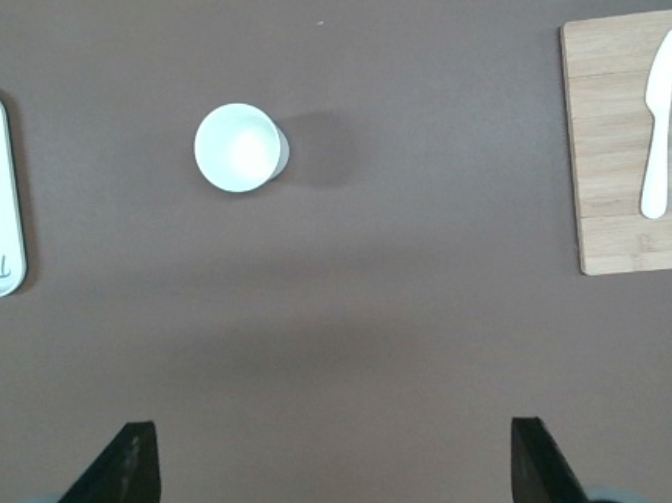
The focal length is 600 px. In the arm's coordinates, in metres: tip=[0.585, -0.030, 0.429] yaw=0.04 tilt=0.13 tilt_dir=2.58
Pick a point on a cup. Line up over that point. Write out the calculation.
Cup: pixel (240, 147)
Going straight down, the gripper lands at: (406, 253)
Offset right in the image: about -0.146 m
Offset up in the image: about 0.104 m
Image right, in the arm's axes = (cos(yaw), sin(yaw)) = (cos(0.04), sin(0.04)) = (0.999, 0.040)
Image up, in the arm's axes = (-sin(yaw), cos(yaw)) = (-0.040, 0.999)
Move = offset right * image right + offset up * image up = -0.146 * (0.999, 0.040) + 0.104 * (-0.040, 0.999) = (-0.150, 0.098) m
Goal = tip + move = (0.585, -0.030) + (-0.150, 0.098) = (0.435, 0.068) m
Distance to move = sqrt((-0.150)^2 + 0.098^2) = 0.179 m
Lined up to begin with (within 0.02 m)? 0.179 >= 0.02, so no
